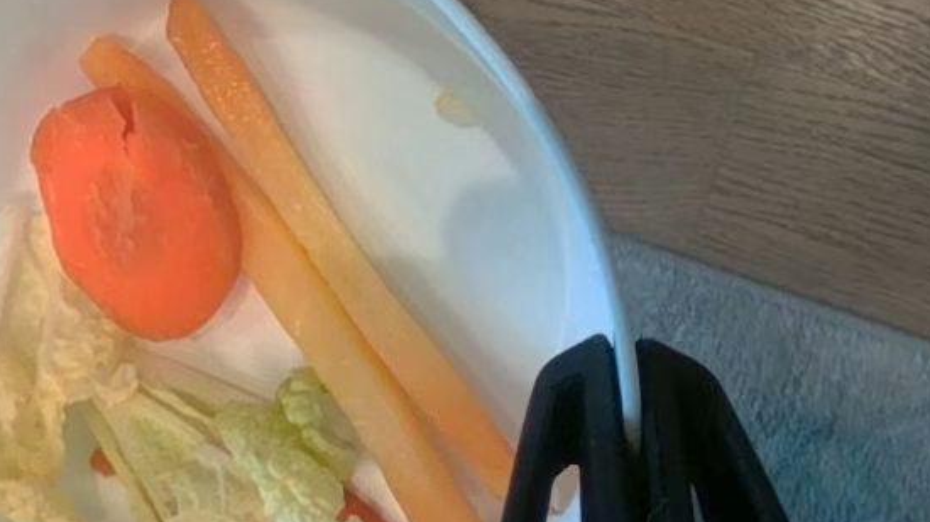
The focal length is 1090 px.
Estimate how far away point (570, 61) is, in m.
0.731
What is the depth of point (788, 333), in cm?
75.8
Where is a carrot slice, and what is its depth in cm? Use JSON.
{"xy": [132, 183], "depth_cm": 15.0}
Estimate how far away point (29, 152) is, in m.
0.156
